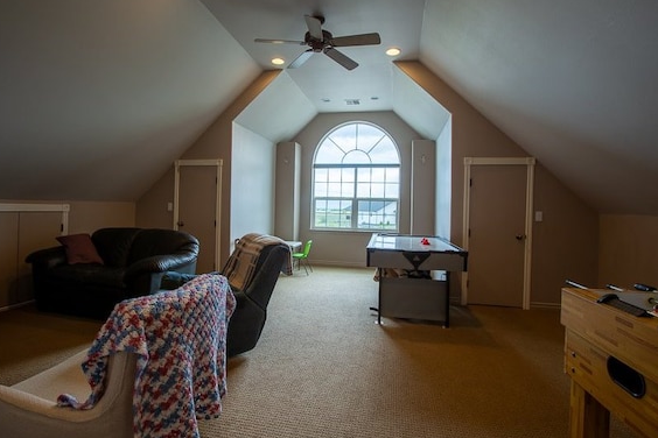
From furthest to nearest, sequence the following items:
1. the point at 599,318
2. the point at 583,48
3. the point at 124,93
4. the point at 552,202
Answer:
the point at 552,202 → the point at 124,93 → the point at 583,48 → the point at 599,318

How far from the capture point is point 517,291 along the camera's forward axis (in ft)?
13.5

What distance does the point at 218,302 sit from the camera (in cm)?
155

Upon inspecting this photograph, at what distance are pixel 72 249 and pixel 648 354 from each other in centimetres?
469

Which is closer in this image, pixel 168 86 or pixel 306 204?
pixel 168 86

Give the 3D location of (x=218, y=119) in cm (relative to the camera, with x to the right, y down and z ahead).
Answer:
(-167, -151, 480)

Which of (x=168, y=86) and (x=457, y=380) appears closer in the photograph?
(x=457, y=380)

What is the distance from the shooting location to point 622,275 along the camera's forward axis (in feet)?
11.9

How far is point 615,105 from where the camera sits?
7.71ft

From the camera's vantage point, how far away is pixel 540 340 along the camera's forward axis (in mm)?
3098

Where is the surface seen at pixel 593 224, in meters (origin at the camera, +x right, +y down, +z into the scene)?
(3.19, 0.06, 4.03)

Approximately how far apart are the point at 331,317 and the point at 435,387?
1525mm

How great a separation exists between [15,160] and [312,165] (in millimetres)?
4665

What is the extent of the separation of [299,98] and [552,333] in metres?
4.77

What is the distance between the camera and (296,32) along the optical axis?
3525mm

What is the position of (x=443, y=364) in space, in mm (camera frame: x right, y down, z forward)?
(896, 1138, 2592)

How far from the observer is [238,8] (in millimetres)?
3087

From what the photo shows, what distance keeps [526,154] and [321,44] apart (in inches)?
112

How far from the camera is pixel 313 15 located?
126 inches

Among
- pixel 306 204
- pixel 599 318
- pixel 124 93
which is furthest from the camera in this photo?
pixel 306 204

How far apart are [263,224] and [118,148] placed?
105 inches

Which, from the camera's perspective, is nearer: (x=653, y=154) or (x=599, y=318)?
(x=599, y=318)

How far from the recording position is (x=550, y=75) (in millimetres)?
2635
